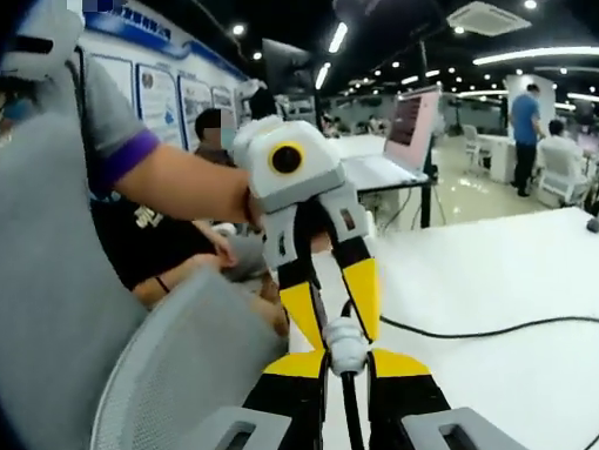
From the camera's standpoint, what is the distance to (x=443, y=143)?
5.052m

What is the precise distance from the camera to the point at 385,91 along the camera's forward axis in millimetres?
4800

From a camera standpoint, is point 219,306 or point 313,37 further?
point 313,37

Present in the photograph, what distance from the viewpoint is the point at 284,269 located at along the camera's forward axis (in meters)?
0.174

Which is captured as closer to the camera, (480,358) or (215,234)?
(480,358)

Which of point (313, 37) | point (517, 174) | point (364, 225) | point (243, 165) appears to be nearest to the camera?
point (364, 225)

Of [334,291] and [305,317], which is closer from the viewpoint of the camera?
[305,317]

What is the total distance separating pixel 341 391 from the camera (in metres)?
0.264

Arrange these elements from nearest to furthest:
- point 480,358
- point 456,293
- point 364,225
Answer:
1. point 364,225
2. point 480,358
3. point 456,293

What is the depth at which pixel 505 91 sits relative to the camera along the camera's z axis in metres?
3.756

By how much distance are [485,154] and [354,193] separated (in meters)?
4.812

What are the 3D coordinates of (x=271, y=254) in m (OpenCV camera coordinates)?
(-0.022, 0.023, 0.191)

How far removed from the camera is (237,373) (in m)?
0.266

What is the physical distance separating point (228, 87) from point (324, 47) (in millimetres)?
1734

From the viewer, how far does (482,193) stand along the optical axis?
2.903m

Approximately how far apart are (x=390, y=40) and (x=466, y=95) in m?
2.769

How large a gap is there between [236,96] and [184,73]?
68.14 inches

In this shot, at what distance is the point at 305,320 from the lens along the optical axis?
14.2 centimetres

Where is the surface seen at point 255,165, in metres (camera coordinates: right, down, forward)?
(-0.035, -0.047, 0.191)

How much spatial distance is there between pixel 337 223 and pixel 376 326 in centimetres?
8.5

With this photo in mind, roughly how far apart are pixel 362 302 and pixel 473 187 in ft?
13.414

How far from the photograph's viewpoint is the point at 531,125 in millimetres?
1969

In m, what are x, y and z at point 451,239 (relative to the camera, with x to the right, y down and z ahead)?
(0.388, 0.035, 0.553)
